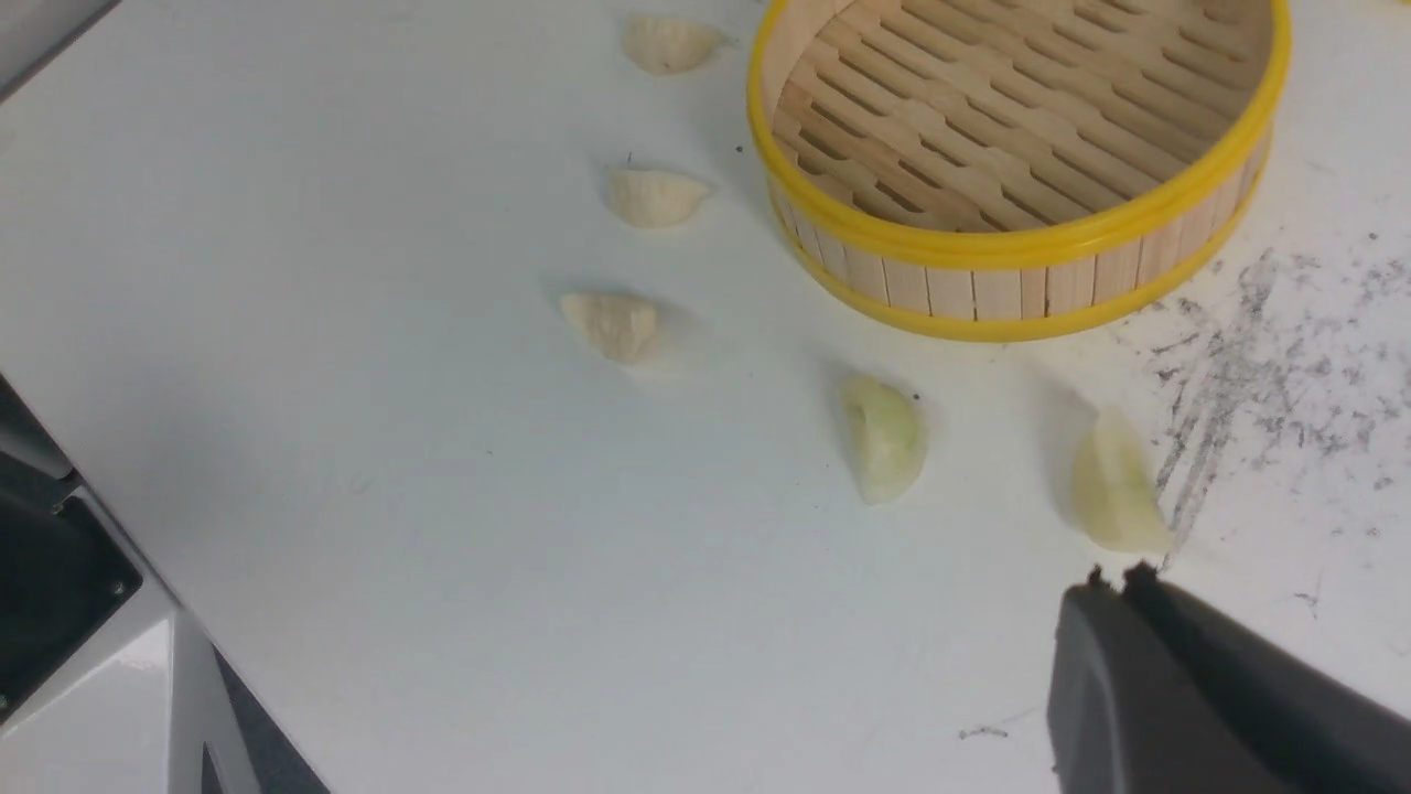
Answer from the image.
(1) I'd like to know the width of the greenish dumpling at column 1116, row 484.
1: 4.7 centimetres
2: 3.0 centimetres
Solution: 2
(2) What's the end-to-end length of the greenish dumpling at column 1116, row 484?
1: 4.7 centimetres
2: 8.6 centimetres
Solution: 1
(3) Can you tell how far the greenish dumpling at column 1116, row 484 is from the camera?
1: 8.8 centimetres
2: 36.5 centimetres
3: 18.0 centimetres
Solution: 2
